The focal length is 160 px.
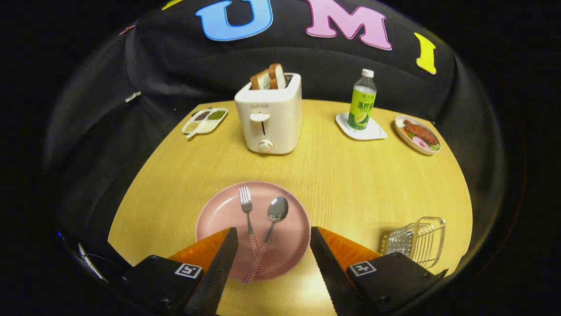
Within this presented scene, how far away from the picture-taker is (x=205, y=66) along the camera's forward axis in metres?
0.557

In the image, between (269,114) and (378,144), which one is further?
(378,144)

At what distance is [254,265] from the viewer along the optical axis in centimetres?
19.0

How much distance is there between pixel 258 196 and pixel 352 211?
183mm

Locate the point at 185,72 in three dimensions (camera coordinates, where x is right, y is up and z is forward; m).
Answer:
(-0.465, 0.506, 0.580)

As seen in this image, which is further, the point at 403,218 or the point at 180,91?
the point at 180,91

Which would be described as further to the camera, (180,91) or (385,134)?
(180,91)

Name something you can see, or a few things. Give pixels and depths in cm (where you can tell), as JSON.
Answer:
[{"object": "wire cutlery holder", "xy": [418, 240]}, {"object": "toaster", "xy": [268, 117], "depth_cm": 29.9}, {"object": "worktop", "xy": [348, 182], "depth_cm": 30.9}, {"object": "pink plate", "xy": [218, 216], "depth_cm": 25.7}, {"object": "fork", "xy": [248, 212], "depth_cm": 26.6}]

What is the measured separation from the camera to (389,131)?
433 millimetres

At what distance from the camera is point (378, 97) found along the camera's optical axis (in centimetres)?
56.8

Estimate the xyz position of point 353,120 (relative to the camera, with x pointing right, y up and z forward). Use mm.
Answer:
(207, 126, 406)

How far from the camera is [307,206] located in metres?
0.278

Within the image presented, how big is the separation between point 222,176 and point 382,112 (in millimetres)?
640

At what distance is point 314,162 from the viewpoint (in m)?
0.358

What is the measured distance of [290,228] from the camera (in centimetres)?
23.9

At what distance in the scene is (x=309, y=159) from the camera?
36.6 cm

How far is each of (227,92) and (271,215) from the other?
0.686m

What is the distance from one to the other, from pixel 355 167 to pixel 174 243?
438 millimetres
